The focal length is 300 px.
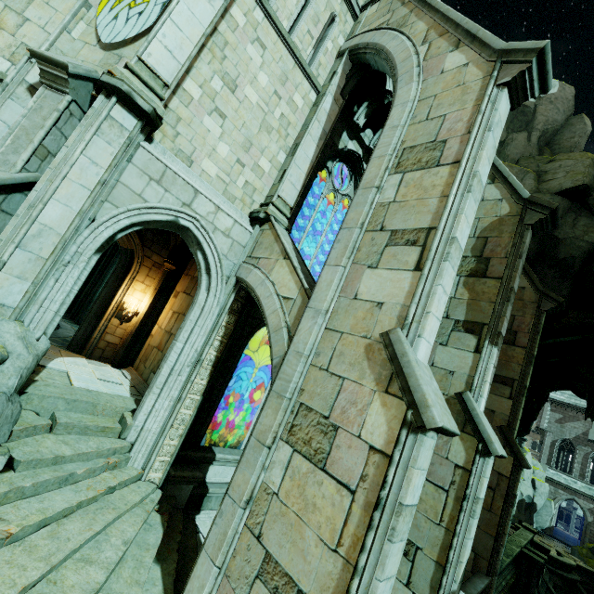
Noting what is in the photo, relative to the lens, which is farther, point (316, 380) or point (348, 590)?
point (316, 380)

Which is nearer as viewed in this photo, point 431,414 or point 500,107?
point 431,414

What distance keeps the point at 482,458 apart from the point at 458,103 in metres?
7.37

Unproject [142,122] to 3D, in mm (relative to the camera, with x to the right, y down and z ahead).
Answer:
(-3108, -3500, 5973)

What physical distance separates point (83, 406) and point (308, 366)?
5.50 meters

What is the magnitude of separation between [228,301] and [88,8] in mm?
6937

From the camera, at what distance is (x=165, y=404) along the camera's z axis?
7.27 meters

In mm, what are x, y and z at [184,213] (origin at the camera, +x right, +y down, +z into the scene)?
(-2639, -1944, 6949)

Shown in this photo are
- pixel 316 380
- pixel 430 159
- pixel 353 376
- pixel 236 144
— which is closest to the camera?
pixel 353 376

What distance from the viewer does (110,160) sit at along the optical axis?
18.8 feet

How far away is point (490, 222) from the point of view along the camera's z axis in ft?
28.5

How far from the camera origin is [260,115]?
847 cm

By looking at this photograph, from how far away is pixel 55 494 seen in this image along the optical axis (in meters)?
5.14

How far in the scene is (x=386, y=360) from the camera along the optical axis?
4320 millimetres

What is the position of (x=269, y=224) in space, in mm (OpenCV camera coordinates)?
(-756, -2012, 8203)

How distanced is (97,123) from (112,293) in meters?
7.50

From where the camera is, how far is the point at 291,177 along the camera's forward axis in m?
8.88

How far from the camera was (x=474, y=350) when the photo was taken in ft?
24.6

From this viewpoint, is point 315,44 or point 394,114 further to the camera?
point 315,44

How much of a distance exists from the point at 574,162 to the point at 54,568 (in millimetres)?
20587

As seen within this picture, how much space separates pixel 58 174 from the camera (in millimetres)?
5270

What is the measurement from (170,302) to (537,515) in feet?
158

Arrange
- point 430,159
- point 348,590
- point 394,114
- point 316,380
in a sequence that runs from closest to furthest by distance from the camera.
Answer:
point 348,590 → point 316,380 → point 430,159 → point 394,114
